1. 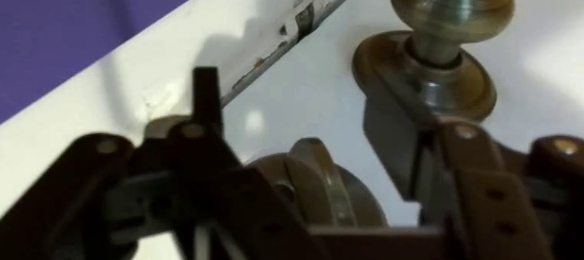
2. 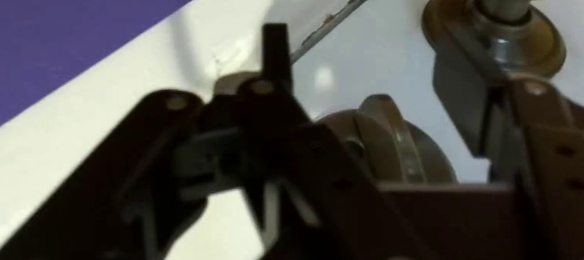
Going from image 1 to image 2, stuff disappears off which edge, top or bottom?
top
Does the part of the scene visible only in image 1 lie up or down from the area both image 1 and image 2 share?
up
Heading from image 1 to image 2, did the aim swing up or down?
down
